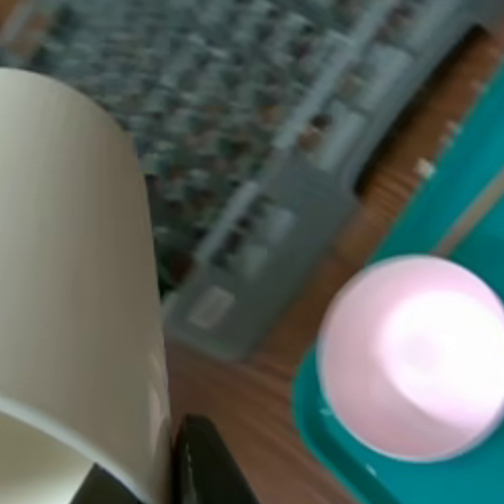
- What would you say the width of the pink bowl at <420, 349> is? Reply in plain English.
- The true width of the pink bowl at <420, 349> is 117 mm.
